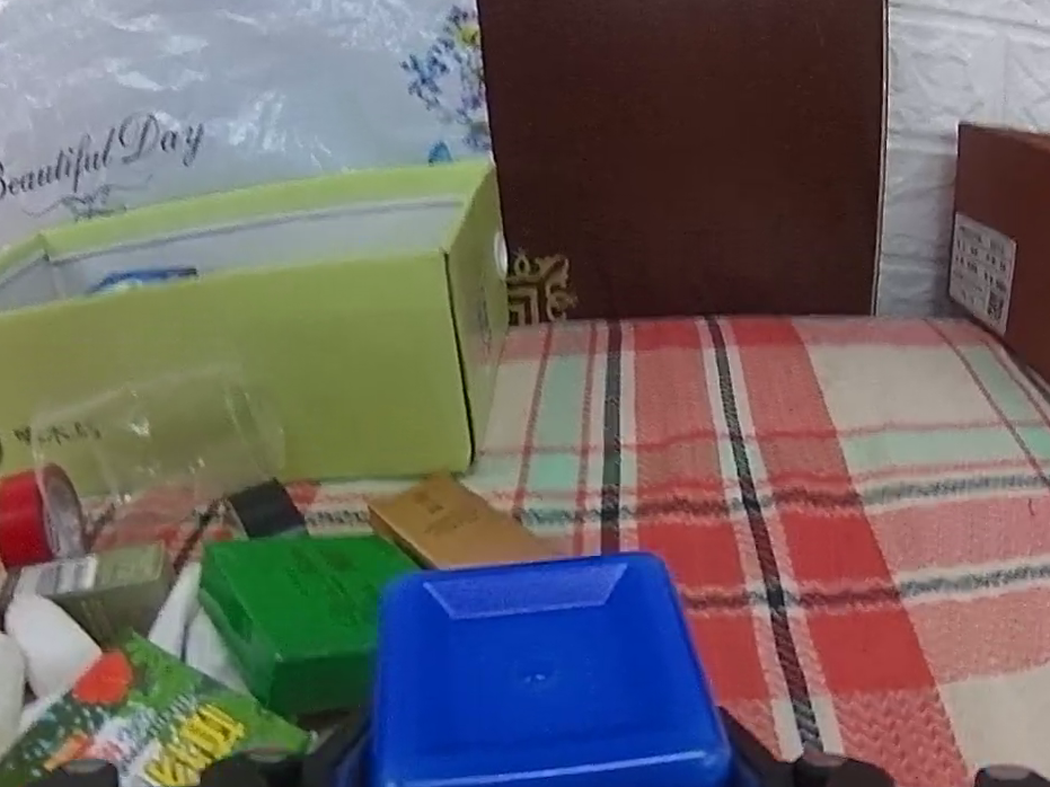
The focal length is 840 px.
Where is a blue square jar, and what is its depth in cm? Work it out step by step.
Position in the image: (548, 739)
Edge pixels: (373, 766), (726, 737)
Size in the image = √((726 − 373)² + (766 − 737)²) = 354 px
Actual size ≈ 4.7 cm
Depth = focal length × actual size / size in the image = 840 × 4.7 / 354 = 11.2 cm
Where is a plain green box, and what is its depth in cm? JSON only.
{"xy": [291, 606], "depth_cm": 21.1}
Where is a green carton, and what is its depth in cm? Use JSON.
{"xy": [354, 295], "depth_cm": 27.3}
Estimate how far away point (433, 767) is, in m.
0.105
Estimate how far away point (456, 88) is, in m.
0.387
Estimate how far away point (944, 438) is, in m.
0.312
